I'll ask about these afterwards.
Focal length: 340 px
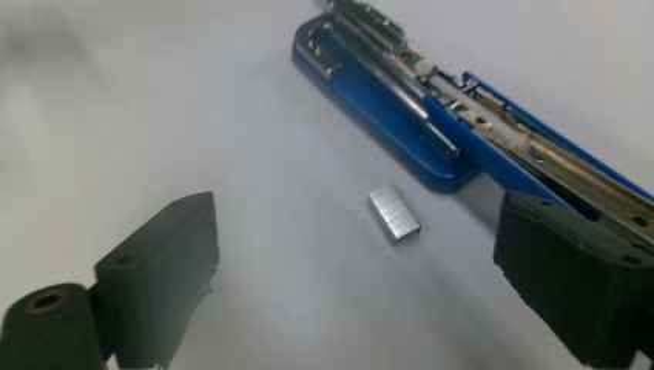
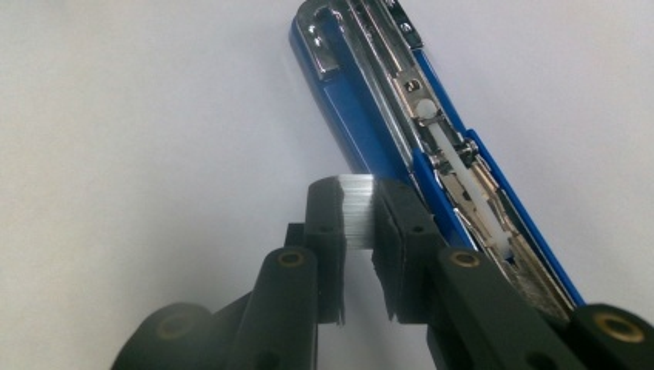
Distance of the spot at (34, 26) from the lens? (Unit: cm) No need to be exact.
~17 cm
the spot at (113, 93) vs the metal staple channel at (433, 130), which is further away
the spot at (113, 93)
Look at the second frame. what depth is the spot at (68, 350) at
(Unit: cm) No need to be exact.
~12 cm
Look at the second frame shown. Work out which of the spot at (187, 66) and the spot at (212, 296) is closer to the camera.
the spot at (212, 296)
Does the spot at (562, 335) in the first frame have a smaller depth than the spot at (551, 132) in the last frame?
yes
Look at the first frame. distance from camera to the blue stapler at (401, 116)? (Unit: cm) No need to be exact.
~16 cm
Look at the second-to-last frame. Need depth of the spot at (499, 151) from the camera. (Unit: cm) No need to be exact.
~12 cm
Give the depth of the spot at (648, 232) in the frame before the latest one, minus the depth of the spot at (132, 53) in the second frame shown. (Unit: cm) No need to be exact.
-7 cm
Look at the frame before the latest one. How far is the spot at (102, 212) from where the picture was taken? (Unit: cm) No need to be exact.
~17 cm
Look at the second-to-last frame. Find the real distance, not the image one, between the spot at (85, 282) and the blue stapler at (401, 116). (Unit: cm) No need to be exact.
~16 cm
